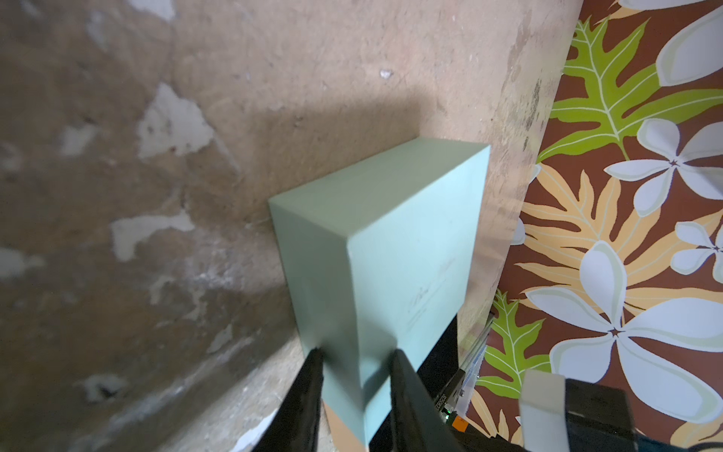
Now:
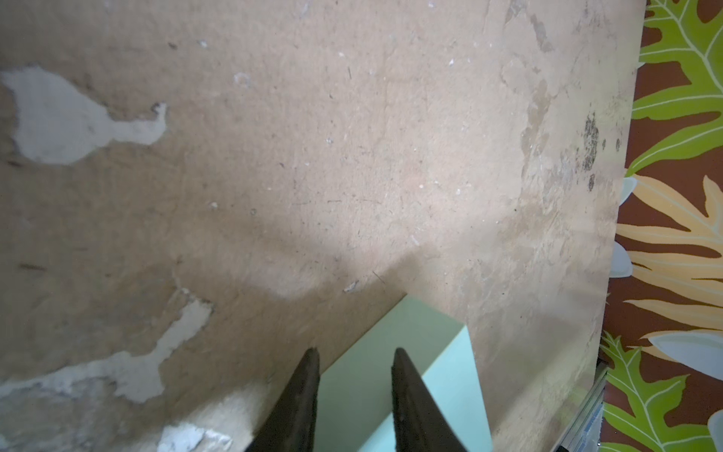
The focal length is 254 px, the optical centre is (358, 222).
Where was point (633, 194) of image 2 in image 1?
[536, 179]
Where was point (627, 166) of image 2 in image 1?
[539, 153]
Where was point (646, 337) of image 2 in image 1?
[524, 292]
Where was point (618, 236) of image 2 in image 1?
[521, 211]
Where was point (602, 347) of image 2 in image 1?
[494, 301]
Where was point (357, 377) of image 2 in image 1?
[388, 160]
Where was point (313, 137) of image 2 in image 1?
out of view
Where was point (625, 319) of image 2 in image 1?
[513, 278]
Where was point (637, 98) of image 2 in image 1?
[555, 100]
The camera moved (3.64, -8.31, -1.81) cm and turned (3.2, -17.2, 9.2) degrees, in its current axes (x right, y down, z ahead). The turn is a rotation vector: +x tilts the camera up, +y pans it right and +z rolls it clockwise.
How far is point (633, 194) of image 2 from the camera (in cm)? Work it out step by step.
Same point in image 1: (536, 179)
Lens distortion: small
With the camera's turn undone = (536, 179) rotated by (-3.2, 17.2, -9.2) degrees = (669, 138)
Shift in y = 138 − 194 = -56 px
Pixels from centre = 138 − 222 = -84 px
Depth = (focal length × move down − pixels from centre × move ahead) ÷ shift = (254 × (-8.31) − (-84) × (-1.81)) ÷ (-56) = (-2110.74 − 152.04) ÷ (-56) = -2262.78 ÷ (-56) = 40.4 cm
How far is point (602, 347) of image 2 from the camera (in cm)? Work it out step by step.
Same point in image 1: (494, 301)
Lens distortion: small, but non-square pixels can throw off triangulation
Depth ≈ 46.8 cm
